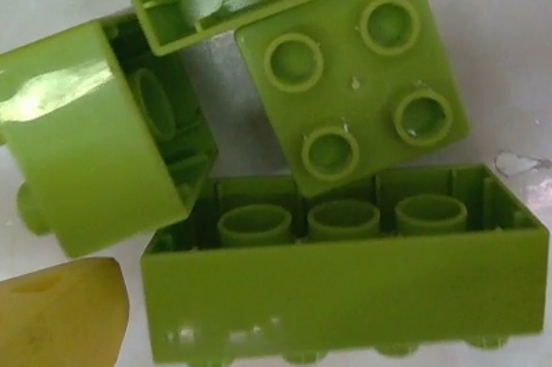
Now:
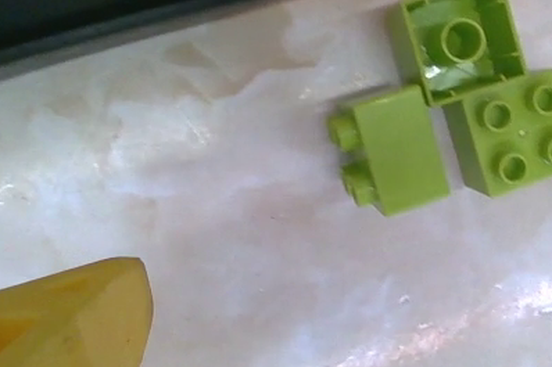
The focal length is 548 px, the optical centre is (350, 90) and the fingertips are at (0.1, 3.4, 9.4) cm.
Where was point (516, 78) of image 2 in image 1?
out of view
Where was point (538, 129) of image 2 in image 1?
[381, 79]
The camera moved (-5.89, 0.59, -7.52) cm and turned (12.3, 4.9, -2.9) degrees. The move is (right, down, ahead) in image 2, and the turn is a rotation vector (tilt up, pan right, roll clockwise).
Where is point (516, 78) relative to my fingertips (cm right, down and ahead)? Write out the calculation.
In image 1: out of view, so can't triangulate
Depth by eye ≈ 15.8 cm
Right of the camera = (x - centre x) * depth / focal length = (516 - 350) * 15.8 / 548 = 4.8 cm
Down from the camera = (y - centre y) * depth / focal length = (78 - 90) * 15.8 / 548 = -0.3 cm
From the fingertips = (right, down, depth) - fingertips = (4.8, -0.3, 15.8) - (0.1, 3.4, 9.4) = (4.7, -3.7, 6.4) cm
If I closed now, would that point be between the fingertips? no
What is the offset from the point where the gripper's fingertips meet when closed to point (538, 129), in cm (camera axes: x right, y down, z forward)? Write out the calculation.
In image 1: (381, 79)
Lens distortion: small
With the camera's turn undone = (381, 79) rotated by (-12.3, -4.9, 2.9) degrees = (332, 198)
Shift in x = 332 - 538 = -206 px
Pixels from centre = 332 - 350 = -18 px
Depth = (focal length * move right - pixels from centre * move ahead) / shift = (548 * (-5.89) - (-18) * (-7.52)) / (-206) = (-3227.72 - 135.36) / (-206) = -3363.08 / (-206) = 16.3 cm
Right of the camera = (x - centre x) * depth / focal length = (538 - 350) * 16.3 / 548 = 5.6 cm
Down from the camera = (y - centre y) * depth / focal length = (129 - 90) * 16.3 / 548 = 1.2 cm
From the fingertips = (right, down, depth) - fingertips = (5.6, 1.2, 16.3) - (0.1, 3.4, 9.4) = (5.5, -2.2, 6.9) cm
If I closed now, would that point be between the fingertips? no
